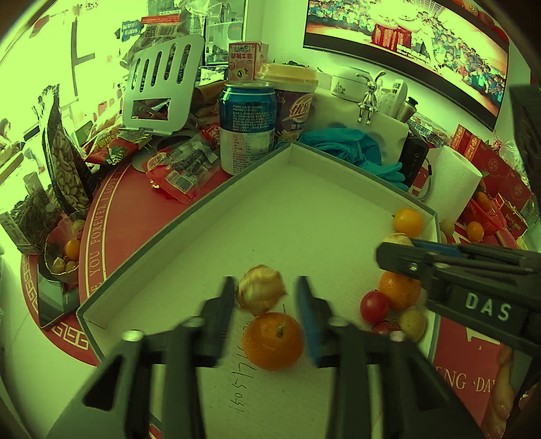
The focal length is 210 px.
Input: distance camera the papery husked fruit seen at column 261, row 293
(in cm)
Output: approx. 10.5 centimetres
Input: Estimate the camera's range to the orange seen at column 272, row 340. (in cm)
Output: approx. 9.2 centimetres
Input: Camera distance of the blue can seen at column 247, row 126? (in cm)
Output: approx. 19.7 centimetres
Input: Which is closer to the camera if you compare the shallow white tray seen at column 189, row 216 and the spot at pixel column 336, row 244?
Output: the shallow white tray seen at column 189, row 216
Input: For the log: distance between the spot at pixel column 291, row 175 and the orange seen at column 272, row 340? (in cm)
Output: approx. 20.1 centimetres
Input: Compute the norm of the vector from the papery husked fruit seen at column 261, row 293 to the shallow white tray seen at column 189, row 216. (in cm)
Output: approx. 8.7 centimetres
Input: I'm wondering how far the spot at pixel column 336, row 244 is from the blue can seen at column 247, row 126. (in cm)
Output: approx. 14.5 centimetres
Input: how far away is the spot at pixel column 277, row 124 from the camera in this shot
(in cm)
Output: approx. 24.2 centimetres
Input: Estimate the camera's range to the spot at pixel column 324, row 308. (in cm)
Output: approx. 8.6 centimetres
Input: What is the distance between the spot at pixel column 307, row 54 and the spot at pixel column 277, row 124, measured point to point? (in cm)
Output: approx. 184.0 centimetres
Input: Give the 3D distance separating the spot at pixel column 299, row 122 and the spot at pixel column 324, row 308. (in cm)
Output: approx. 23.1 centimetres
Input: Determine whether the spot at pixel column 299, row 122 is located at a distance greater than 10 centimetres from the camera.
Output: yes
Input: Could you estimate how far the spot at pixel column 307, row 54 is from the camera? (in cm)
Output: approx. 141.4 centimetres
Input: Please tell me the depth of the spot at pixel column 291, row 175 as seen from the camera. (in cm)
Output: approx. 25.5 centimetres
